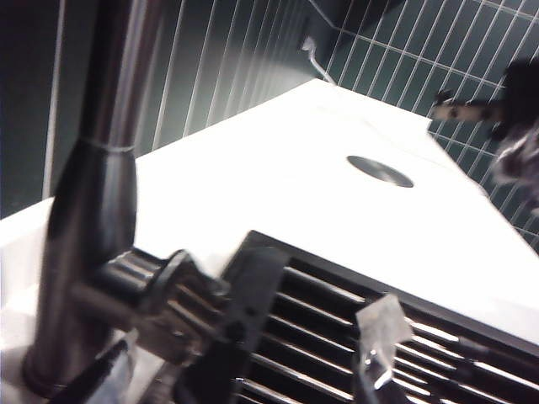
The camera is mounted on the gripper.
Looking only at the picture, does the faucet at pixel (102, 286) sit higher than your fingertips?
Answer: yes
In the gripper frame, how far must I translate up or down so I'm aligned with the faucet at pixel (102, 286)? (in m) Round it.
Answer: 0.04m down
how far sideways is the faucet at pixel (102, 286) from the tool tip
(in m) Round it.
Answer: 0.07m to the left
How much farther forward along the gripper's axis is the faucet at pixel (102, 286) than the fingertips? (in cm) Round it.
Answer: 7cm
